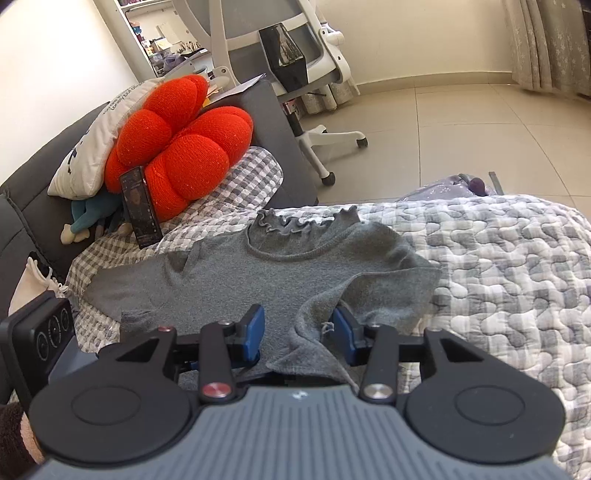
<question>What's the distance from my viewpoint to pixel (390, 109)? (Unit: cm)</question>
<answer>Around 148.0 centimetres.</answer>
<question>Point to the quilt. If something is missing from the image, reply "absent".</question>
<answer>(498, 265)</answer>
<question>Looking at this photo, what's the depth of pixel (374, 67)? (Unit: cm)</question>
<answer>Around 166.1 centimetres.</answer>
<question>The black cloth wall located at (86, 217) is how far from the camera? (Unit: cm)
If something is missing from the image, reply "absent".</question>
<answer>absent</answer>
